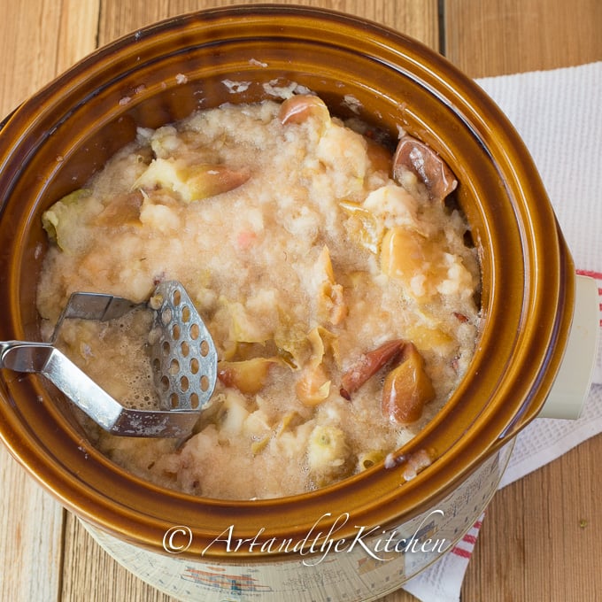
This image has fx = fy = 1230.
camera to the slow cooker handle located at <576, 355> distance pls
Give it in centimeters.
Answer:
approx. 61.8 centimeters
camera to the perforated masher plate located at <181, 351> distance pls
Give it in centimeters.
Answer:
approx. 66.4 centimeters
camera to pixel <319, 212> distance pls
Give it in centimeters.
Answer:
approx. 69.3 centimeters
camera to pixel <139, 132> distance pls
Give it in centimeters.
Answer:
approx. 70.9 centimeters
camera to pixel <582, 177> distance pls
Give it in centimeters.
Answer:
approx. 80.0 centimeters
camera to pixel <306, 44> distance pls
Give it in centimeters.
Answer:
approx. 67.4 centimeters
